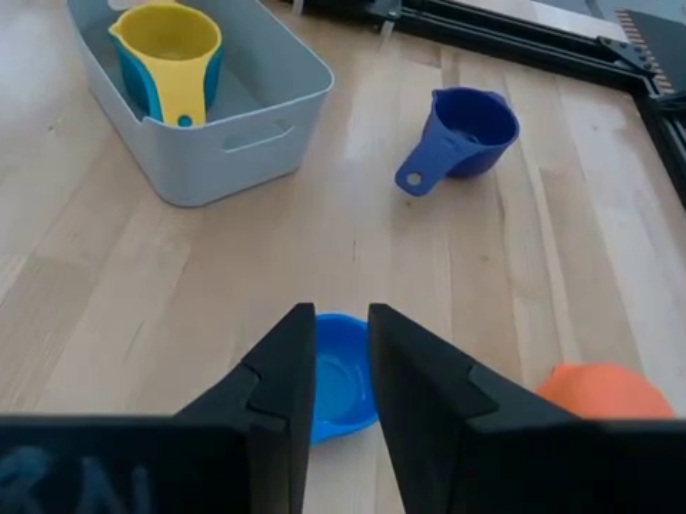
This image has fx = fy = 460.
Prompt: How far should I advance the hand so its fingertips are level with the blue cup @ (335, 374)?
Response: 13.2 cm

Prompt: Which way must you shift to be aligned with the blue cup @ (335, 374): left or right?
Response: right

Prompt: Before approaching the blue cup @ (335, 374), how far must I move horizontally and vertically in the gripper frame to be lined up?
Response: right: 1.5 cm, down: 10.2 cm

